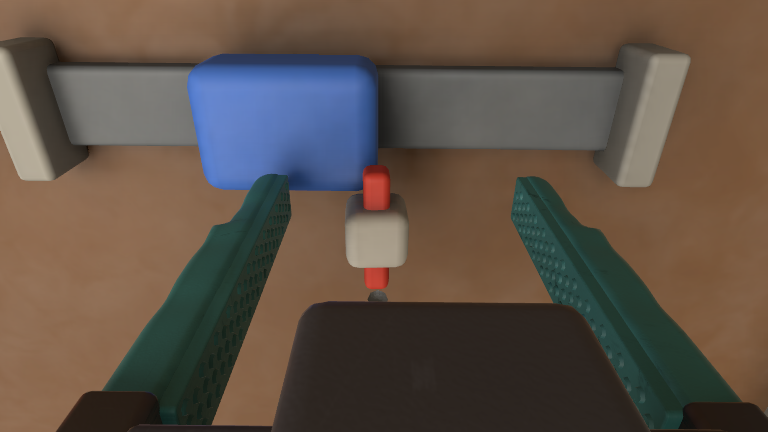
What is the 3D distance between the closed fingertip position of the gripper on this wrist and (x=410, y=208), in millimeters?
71

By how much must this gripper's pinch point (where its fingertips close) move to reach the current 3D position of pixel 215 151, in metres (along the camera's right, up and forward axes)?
(-0.070, 0.017, 0.006)

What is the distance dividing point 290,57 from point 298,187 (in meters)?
0.050

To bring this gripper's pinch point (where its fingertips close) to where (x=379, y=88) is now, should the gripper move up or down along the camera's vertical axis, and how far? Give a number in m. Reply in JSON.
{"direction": "up", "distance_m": 0.047}

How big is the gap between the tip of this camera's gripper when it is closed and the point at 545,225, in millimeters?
54

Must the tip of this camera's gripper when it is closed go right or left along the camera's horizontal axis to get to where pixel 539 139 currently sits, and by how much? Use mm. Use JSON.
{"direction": "right", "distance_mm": 64}

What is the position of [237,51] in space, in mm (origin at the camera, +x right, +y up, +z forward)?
(-64, 72, 202)

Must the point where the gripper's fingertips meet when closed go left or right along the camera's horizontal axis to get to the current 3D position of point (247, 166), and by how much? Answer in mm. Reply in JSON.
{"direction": "left", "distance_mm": 59}

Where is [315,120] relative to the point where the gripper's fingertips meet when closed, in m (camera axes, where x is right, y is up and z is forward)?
(-0.032, 0.028, 0.000)

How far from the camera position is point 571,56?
7.97 inches

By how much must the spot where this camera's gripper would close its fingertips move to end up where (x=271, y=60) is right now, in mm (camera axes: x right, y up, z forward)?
(-48, 51, 3)

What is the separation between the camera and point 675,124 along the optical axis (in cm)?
21.7

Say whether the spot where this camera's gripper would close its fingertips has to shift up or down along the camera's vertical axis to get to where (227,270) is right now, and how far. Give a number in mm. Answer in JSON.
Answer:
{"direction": "down", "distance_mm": 20}

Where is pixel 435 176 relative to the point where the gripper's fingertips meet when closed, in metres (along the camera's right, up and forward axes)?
(0.019, 0.013, 0.062)

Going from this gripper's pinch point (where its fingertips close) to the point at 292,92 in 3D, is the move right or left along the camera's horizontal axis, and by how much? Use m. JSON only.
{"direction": "left", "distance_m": 0.039}

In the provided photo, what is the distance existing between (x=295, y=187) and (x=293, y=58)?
0.049m

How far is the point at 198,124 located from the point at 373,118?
65mm

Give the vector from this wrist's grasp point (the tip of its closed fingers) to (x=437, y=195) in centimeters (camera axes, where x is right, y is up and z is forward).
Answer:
(2.1, 0.3, 6.7)

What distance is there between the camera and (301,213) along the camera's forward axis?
0.791 ft

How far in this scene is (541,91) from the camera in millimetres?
198
